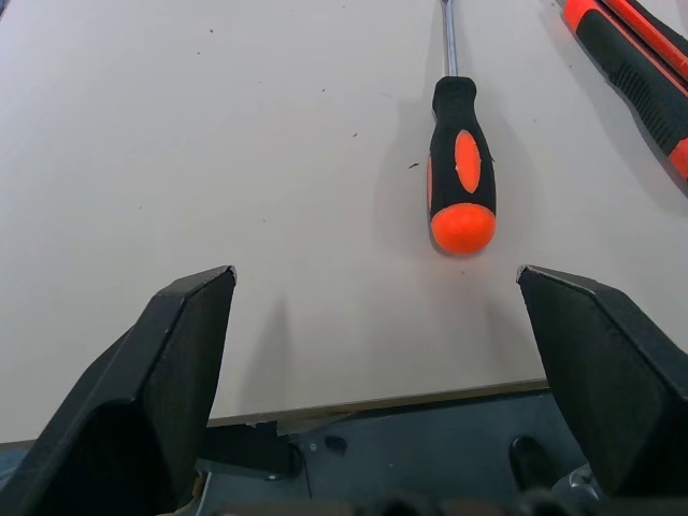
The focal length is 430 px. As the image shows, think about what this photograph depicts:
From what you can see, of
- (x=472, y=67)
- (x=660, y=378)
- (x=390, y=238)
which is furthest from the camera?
(x=472, y=67)

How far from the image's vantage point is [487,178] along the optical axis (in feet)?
0.491

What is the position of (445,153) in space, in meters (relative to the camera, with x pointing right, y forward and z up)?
(0.038, 0.157, 0.039)

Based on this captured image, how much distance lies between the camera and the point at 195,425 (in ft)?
0.247

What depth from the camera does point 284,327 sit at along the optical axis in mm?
152

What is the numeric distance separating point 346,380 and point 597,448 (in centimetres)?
8.1

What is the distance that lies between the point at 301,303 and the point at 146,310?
0.281 feet

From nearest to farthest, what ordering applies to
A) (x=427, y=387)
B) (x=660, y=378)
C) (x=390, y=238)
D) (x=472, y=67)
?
1. (x=660, y=378)
2. (x=427, y=387)
3. (x=390, y=238)
4. (x=472, y=67)

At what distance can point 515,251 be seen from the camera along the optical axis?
152 mm

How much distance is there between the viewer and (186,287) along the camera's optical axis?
80mm

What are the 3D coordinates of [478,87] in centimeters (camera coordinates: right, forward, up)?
(6.3, 19.6, 8.0)

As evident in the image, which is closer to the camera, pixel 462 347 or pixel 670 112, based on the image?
pixel 462 347

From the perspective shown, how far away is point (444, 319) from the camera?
14.4cm

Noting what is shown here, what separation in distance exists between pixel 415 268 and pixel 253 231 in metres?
0.067

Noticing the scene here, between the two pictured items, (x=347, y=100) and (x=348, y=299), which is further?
(x=347, y=100)

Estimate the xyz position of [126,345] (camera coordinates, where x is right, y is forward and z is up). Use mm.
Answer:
(-33, 65, -13)

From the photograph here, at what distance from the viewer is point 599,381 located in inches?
2.80

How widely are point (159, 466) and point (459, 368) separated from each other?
3.85 inches

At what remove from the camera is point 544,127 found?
0.593 ft

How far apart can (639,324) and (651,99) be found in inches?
5.96

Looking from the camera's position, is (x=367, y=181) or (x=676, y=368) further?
(x=367, y=181)

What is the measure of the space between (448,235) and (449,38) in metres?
0.127

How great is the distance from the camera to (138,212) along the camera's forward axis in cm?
18.8
